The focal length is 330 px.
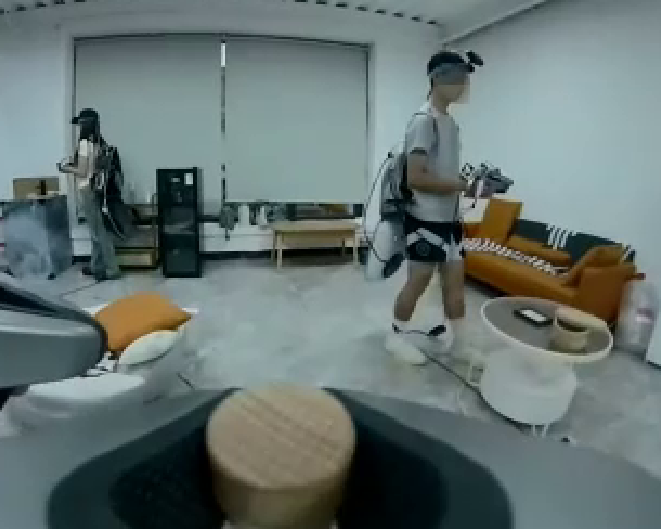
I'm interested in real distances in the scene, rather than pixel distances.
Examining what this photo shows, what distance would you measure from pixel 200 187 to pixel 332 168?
152.7 cm

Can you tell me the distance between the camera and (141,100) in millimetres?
2777

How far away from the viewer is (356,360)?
182.0 centimetres

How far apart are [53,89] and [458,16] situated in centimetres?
442.7

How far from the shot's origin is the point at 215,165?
3.239 metres

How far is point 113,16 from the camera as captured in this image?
228.3 centimetres

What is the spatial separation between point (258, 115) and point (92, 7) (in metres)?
2.123

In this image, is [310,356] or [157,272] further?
[157,272]

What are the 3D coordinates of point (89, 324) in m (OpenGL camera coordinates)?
(-0.111, -0.031, -0.129)

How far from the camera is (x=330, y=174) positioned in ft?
11.942

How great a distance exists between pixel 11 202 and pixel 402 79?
421.3 centimetres

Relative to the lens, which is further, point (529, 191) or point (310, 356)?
point (529, 191)

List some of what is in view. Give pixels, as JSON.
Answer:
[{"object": "wooden cap", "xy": [282, 454]}]

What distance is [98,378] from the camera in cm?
103.8

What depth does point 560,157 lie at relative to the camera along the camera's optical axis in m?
2.433

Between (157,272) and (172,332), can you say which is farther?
(157,272)

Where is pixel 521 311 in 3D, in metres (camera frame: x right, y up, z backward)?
(0.887, -0.227, -1.449)

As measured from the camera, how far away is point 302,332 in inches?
81.51
